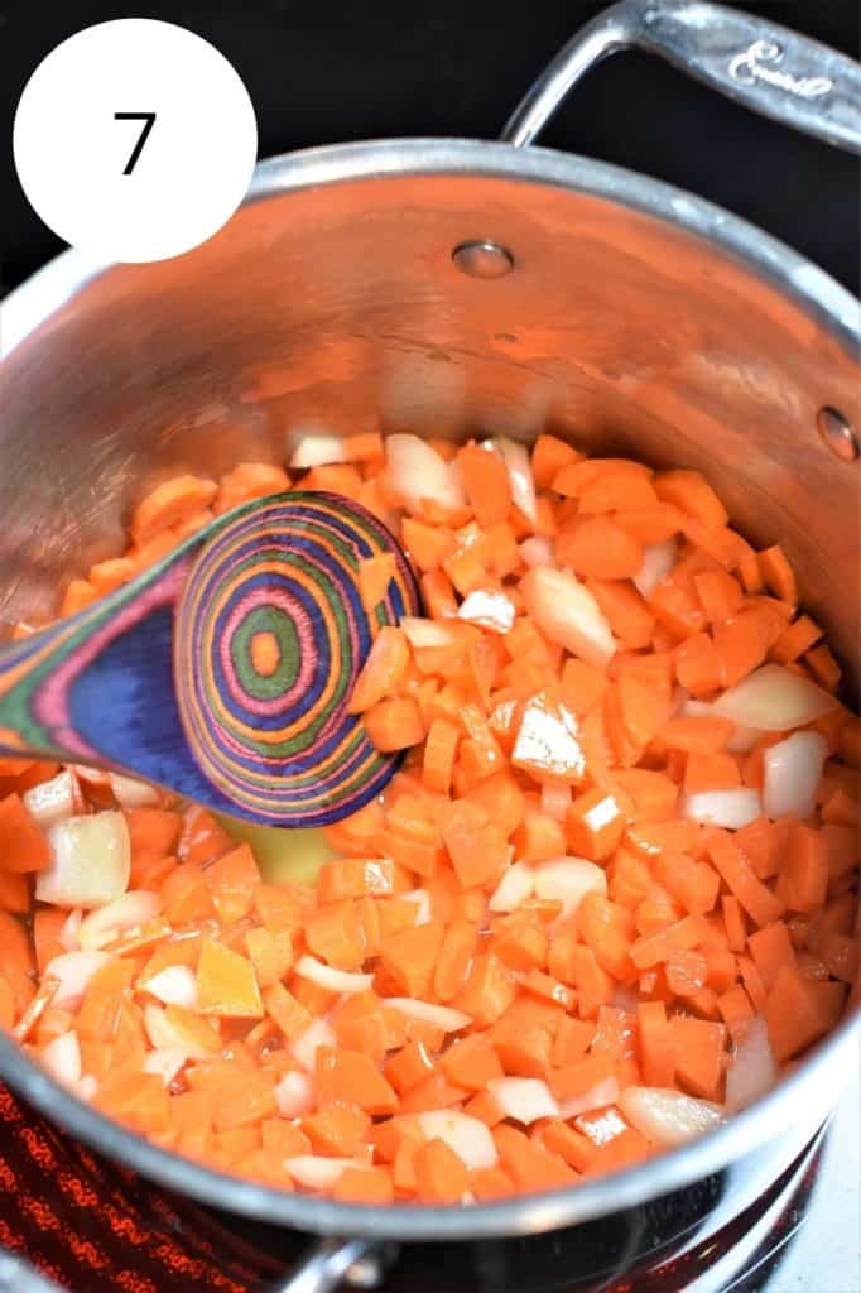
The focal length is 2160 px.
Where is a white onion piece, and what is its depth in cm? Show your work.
Pixel: (773, 700)
Edges: (713, 702), (835, 700)
Size in the image = sqrt((835 - 713)**2 + (702 - 700)**2) = 122 px
True size ~ 2.3 cm
Distance = focal length * true size / size in the image = 2160 * 2.3 / 122 = 40.7 cm
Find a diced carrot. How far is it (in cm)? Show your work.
Pixel: (741, 876)
Edges: (707, 828), (771, 919)
Size in the image = sqrt((771 - 707)**2 + (919 - 828)**2) = 111 px
True size ~ 2.0 cm
Distance = focal length * true size / size in the image = 2160 * 2.0 / 111 = 38.9 cm
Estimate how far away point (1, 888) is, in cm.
39.0
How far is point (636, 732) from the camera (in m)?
0.405
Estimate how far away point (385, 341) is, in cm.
41.3
